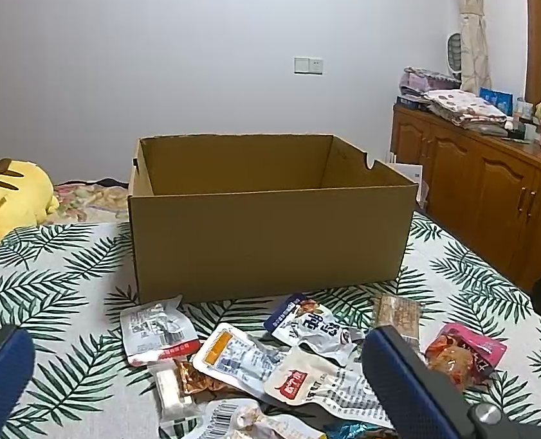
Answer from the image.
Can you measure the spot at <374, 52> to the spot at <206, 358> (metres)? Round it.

Measured point to point, the spot at <374, 52> and the spot at <206, 358> are 2.3 m apart.

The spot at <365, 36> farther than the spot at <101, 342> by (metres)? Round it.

The distance from the camera to the spot at <365, 36> minus the distance to the spot at <101, 342> comes out to 1.8 m.

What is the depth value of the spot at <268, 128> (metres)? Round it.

The spot at <268, 128> sits 2.3 m from the camera.

